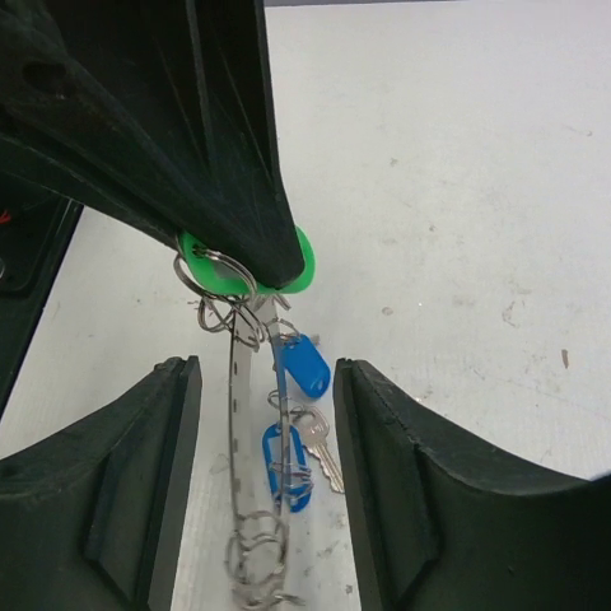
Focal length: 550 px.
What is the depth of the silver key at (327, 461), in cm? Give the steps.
Real size ≈ 5.1 cm
Opposite edges: (305, 410), (341, 493)
Size in the image = √((341 − 305)² + (493 − 410)²) = 90 px
Depth = focal length × real size / size in the image = 550 × 5.1 / 90 = 31.2 cm
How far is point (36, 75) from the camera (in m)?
0.10
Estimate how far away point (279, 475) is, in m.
0.30
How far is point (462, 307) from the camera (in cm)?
35.7
